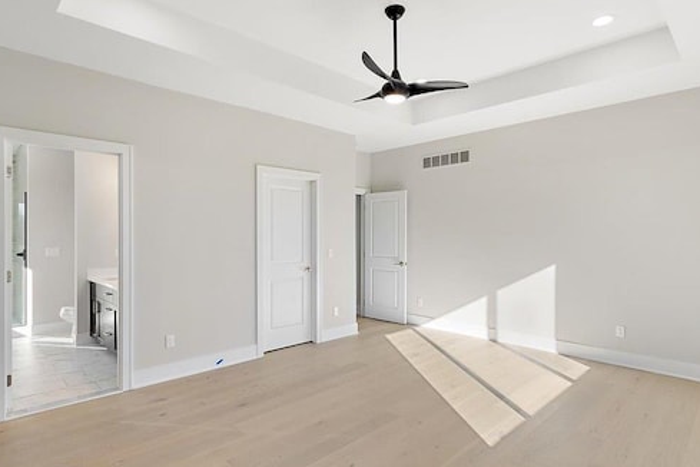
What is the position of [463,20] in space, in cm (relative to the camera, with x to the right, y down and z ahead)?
(92, -173, 327)

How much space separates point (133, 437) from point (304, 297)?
2700 millimetres

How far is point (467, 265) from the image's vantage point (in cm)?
568

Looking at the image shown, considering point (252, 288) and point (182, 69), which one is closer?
point (182, 69)

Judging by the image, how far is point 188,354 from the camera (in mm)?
4058

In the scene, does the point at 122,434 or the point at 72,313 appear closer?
the point at 122,434

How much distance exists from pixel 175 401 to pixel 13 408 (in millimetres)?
1221

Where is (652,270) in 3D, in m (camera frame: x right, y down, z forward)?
(3.14, 0.38, 4.17)

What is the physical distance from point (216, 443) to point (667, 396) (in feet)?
12.4

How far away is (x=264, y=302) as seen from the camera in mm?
4789

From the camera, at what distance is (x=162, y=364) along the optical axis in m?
3.88

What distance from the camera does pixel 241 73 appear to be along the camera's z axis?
358 centimetres

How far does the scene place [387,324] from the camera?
6.40m

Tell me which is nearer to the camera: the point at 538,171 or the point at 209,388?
the point at 209,388

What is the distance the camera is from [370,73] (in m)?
4.25

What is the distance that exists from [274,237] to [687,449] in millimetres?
4158

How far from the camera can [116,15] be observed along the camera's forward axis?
2.87 meters

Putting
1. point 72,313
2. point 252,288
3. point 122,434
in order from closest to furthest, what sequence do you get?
point 122,434 → point 252,288 → point 72,313

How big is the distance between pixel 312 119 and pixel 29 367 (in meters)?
4.10

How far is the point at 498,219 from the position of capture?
536 centimetres

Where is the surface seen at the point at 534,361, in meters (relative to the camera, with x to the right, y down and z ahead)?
(2.06, 1.43, 4.49)

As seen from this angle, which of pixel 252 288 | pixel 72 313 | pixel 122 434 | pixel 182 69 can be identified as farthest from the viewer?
pixel 72 313

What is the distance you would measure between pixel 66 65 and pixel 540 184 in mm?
5041
